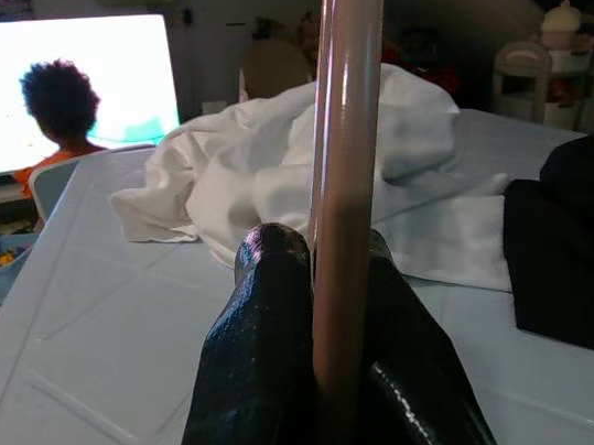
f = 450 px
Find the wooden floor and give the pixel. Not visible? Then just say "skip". skip
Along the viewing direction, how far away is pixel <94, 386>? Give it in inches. 9.4 in
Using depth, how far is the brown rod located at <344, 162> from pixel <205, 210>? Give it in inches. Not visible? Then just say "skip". 13.1 in
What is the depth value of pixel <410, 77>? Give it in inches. 16.6 in
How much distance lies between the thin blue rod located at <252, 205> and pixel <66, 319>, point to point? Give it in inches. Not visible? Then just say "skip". skip
